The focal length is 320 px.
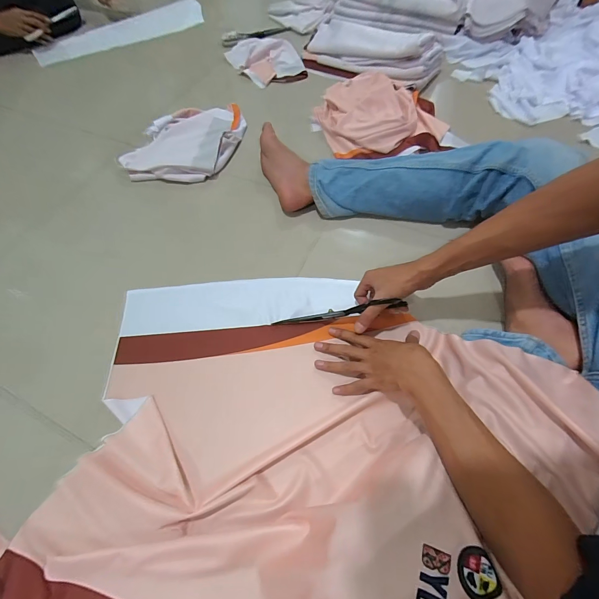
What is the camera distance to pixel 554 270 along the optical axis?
0.494 meters

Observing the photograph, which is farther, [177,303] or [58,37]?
[58,37]

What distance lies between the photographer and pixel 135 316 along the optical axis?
0.583 metres

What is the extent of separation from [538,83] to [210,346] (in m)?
1.069

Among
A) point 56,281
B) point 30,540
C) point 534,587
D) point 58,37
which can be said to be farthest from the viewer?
point 58,37

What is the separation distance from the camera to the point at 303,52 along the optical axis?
1.008 m

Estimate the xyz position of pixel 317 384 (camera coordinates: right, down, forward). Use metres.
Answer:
(0.029, 0.136, 0.505)

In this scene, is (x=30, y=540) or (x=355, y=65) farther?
(x=355, y=65)

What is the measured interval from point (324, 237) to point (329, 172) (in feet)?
0.446

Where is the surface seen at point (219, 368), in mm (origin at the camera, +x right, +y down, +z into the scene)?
(-133, 114, 527)

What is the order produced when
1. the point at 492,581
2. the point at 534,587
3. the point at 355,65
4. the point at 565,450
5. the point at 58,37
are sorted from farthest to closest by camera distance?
the point at 58,37
the point at 355,65
the point at 565,450
the point at 492,581
the point at 534,587

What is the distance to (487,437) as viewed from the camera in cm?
33.2

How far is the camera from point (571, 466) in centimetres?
33.3

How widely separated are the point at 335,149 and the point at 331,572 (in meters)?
0.790

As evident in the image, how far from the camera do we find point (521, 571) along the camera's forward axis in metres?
0.263

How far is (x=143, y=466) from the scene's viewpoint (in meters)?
0.454

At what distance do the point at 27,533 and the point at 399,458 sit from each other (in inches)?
19.90

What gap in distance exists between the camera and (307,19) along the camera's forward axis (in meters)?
1.179

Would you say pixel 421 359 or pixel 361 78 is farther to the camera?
pixel 361 78

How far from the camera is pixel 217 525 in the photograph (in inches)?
16.22

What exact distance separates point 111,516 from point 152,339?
0.261 metres

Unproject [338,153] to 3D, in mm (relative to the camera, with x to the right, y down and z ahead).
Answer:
(96, -358, 775)

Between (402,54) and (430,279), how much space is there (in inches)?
29.75
